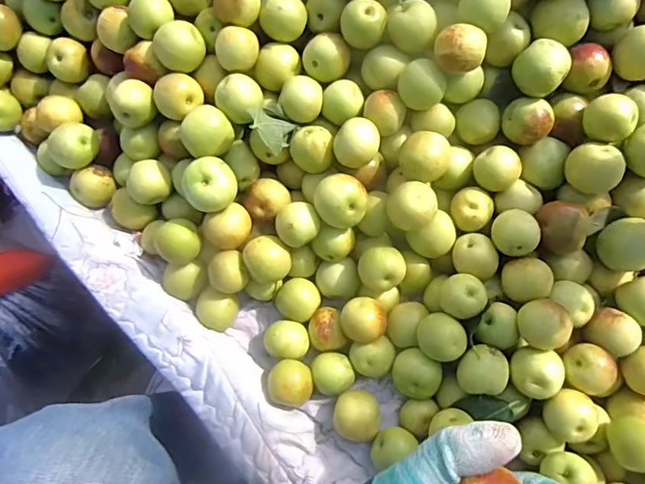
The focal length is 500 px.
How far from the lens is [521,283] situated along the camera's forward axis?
375 mm

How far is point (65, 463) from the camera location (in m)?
0.288

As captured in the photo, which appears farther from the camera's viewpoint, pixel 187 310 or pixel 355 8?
pixel 187 310

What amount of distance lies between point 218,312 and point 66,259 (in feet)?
0.431

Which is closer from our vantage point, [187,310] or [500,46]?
[500,46]

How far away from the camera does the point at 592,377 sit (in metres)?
0.359

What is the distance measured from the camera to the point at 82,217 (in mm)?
420

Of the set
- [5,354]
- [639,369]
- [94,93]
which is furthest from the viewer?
[5,354]

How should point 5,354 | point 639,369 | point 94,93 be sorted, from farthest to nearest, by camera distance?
point 5,354 → point 94,93 → point 639,369

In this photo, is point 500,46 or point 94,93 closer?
point 500,46

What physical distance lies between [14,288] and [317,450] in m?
0.384

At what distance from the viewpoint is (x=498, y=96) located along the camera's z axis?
15.51 inches

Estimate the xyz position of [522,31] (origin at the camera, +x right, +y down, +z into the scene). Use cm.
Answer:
(14.7, -15.7, 36.7)

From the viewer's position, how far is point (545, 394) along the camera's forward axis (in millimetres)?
356

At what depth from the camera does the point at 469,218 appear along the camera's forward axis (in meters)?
0.385

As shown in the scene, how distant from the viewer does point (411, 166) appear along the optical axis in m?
0.370

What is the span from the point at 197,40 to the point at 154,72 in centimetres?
4.5

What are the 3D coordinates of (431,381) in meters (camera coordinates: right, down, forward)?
(0.083, 0.105, 0.380)

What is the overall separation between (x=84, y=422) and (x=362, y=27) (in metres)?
0.337

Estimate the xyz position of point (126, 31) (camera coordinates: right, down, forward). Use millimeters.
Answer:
(-157, -168, 391)

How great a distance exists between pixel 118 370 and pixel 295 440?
0.465 metres

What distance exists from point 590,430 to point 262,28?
382mm

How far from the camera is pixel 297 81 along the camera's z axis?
38.3 cm
